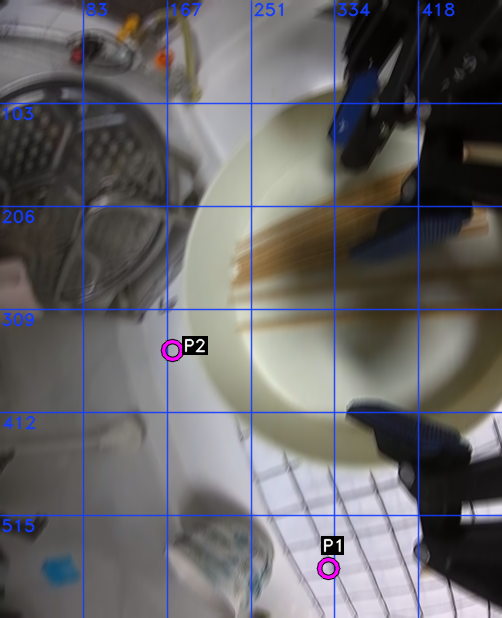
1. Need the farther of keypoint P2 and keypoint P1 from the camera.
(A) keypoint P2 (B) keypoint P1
(A)
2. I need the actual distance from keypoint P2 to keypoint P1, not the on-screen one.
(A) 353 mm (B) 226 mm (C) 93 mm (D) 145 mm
(A)
